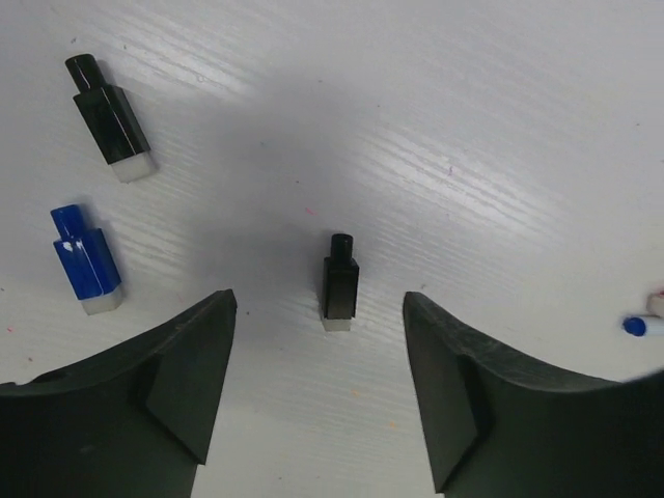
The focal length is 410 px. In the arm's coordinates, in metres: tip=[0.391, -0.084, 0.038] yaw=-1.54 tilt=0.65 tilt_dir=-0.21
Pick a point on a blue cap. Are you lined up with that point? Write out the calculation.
Blue cap: pixel (84, 253)
Going straight down, the gripper lands at: (311, 280)
Error right in the picture ~ -0.081 m
Error up in the picture ~ 0.019 m
Picture right, in the arm's axes = (cos(yaw), sin(yaw)) = (cos(-1.54), sin(-1.54)) = (0.031, -1.000)
Picture up, in the arm's axes = (-sin(yaw), cos(yaw)) = (1.000, 0.031)
Move = error right * picture right + error up * picture up = -0.081 * (0.031, -1.000) + 0.019 * (1.000, 0.031) = (0.016, 0.082) m
New position = tip + move = (0.391, -0.084) + (0.016, 0.082) = (0.407, -0.002) m
Length of the move = sqrt(0.016**2 + 0.082**2) = 0.084 m
Lined up (within 0.02 m)? 0.084 >= 0.02, so no
